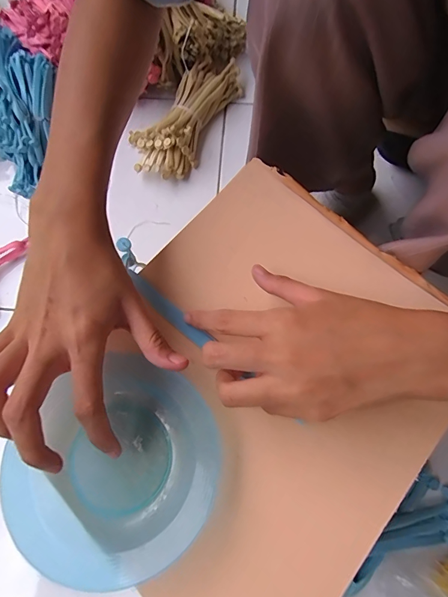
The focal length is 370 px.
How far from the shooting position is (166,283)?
0.942 ft

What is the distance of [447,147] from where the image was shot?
0.755 ft

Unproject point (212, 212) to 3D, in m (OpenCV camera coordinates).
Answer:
(-0.010, -0.070, 0.305)

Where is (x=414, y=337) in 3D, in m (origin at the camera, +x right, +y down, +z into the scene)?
(0.103, 0.021, 0.202)

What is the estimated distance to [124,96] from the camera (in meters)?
0.271

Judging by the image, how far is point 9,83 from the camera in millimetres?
558

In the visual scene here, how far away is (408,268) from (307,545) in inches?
8.03

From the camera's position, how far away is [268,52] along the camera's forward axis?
0.250 metres

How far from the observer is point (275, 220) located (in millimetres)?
304

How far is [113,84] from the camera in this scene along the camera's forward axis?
26.2 cm

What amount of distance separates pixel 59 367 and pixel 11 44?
60.3 centimetres

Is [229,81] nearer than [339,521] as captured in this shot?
No

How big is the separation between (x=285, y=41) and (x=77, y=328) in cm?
22.4

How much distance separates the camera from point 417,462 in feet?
0.802

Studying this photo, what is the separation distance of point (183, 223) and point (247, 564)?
46.7 centimetres

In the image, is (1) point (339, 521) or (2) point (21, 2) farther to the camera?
(2) point (21, 2)

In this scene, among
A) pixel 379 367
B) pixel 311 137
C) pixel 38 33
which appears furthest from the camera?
pixel 38 33

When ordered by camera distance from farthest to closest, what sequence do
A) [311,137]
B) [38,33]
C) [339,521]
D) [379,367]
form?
[38,33] → [311,137] → [339,521] → [379,367]

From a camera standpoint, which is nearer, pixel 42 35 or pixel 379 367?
pixel 379 367

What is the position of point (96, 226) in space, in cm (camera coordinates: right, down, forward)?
(-8.0, -4.6, 23.6)

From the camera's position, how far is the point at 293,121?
0.298m

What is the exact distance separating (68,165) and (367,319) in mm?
205

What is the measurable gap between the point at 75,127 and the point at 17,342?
0.142m
